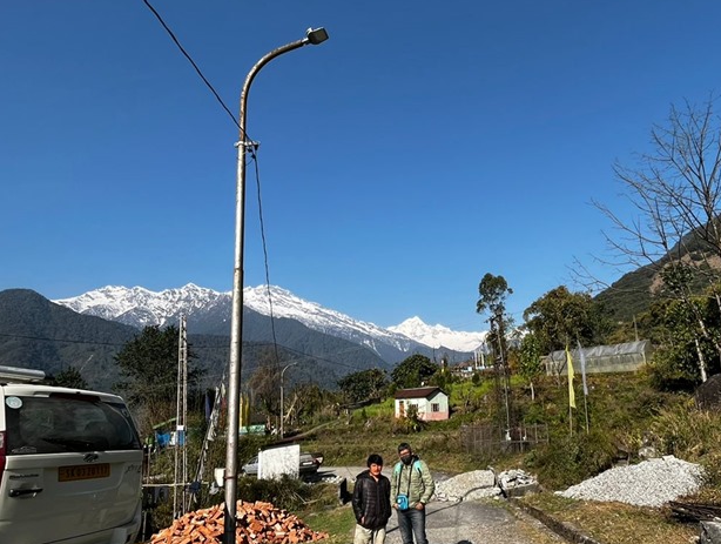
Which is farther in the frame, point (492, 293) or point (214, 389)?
point (492, 293)

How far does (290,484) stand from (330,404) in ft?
143

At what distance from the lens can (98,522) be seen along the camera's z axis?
4.92 metres

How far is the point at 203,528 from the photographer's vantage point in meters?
9.70

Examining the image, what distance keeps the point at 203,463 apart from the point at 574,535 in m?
13.4

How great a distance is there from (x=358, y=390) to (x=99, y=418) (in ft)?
225

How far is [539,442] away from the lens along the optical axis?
19.4 m

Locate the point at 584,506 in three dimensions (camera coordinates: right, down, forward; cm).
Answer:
(441, 465, 903)

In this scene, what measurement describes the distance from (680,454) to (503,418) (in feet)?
39.7

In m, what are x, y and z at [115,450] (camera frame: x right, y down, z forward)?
(-2.30, 1.77, 5.24)

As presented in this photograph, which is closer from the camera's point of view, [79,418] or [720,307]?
[79,418]

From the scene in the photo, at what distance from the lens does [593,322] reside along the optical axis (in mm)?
59242

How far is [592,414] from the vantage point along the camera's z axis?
20.0m

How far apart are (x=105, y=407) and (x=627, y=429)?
13.9m

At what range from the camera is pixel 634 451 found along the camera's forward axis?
11849mm

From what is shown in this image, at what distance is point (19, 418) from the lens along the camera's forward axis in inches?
178

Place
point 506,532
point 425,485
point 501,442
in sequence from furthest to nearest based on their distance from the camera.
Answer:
point 501,442, point 506,532, point 425,485

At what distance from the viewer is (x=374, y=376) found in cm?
7583

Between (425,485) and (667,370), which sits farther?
(667,370)

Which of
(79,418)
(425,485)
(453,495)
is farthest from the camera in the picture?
(453,495)

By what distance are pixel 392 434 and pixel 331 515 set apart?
25.1 meters

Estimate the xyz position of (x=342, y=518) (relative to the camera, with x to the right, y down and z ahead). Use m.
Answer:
(-0.40, 6.49, 12.96)

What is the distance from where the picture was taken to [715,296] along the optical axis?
1687 centimetres
